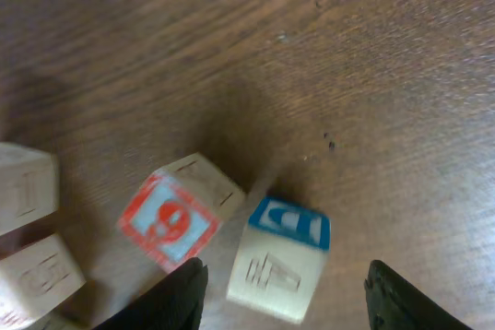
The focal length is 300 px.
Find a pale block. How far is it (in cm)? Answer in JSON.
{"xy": [23, 166], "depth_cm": 12.5}
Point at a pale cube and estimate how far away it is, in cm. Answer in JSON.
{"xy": [281, 257], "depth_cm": 10.2}
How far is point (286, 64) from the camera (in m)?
0.116
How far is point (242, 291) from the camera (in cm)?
10.6
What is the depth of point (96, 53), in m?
0.127
